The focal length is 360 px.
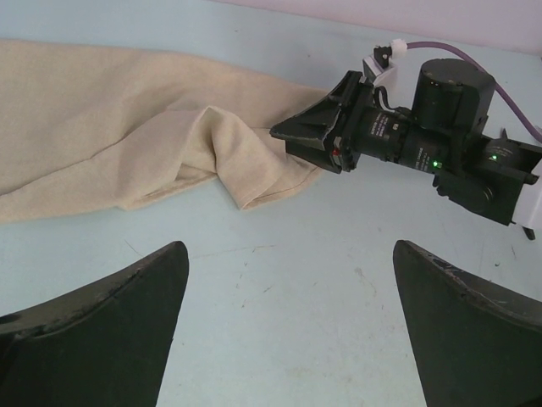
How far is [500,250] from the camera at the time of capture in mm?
537

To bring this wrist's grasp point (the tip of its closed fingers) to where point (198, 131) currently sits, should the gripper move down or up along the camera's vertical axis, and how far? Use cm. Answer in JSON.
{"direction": "up", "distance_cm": 9.8}

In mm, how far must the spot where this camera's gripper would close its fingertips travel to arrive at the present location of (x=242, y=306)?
272

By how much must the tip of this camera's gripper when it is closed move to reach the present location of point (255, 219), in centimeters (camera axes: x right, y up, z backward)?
(-2.5, -0.1, -29.6)

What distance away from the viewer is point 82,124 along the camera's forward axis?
1.404 ft

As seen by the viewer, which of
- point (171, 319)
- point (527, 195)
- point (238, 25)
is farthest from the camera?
point (238, 25)

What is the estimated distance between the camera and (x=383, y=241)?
1.590 ft

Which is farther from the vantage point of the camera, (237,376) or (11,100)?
(11,100)

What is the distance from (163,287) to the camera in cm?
12.5

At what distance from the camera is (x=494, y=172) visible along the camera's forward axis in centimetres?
32.8

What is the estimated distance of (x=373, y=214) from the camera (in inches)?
19.53

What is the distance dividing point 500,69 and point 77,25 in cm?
77.0

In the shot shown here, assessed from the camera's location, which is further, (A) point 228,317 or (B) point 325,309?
(B) point 325,309

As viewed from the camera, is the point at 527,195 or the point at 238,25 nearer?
the point at 527,195

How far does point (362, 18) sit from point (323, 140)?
36.4cm

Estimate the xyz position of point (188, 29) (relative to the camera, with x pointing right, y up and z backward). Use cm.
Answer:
(-11.8, 25.1, -53.0)

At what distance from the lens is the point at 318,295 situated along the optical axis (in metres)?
0.430

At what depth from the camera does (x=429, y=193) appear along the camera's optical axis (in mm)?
540

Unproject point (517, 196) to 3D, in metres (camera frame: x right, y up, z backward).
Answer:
(0.227, 0.007, -0.322)

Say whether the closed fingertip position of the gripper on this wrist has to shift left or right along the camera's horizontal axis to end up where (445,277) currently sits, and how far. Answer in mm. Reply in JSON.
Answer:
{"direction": "right", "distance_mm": 41}

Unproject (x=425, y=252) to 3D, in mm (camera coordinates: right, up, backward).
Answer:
(53, -17, -121)

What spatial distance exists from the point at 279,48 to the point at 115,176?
320 millimetres

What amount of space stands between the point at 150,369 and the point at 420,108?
0.333m

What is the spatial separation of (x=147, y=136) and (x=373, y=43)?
439 mm

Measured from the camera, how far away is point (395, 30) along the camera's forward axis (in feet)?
2.204

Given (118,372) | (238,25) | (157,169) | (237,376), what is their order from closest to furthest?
1. (118,372)
2. (237,376)
3. (157,169)
4. (238,25)

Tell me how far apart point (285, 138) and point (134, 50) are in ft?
0.772
